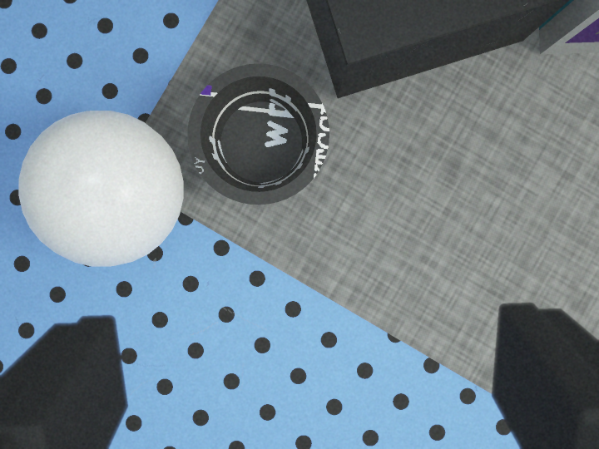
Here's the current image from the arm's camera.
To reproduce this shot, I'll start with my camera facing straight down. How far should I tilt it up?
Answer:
1°
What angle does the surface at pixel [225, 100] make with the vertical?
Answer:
17°
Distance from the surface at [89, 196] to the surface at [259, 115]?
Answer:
83 mm
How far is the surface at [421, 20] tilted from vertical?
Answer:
90°
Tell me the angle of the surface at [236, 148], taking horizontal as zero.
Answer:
0°
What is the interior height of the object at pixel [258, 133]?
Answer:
18 mm
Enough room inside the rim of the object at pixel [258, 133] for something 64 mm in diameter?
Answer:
No
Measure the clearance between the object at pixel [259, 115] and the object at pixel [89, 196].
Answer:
5 mm
